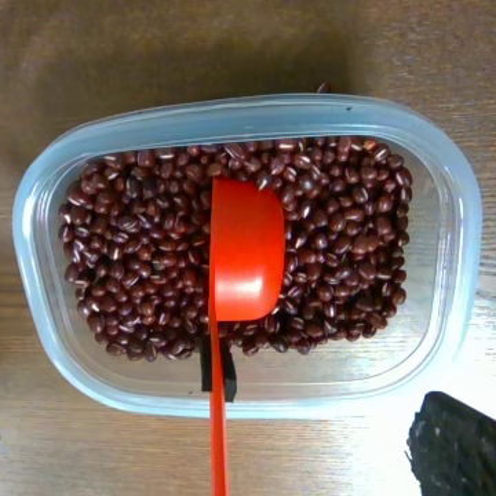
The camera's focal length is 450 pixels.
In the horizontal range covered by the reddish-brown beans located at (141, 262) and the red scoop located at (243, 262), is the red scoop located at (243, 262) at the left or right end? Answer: right
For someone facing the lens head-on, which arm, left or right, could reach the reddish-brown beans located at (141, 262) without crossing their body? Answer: right
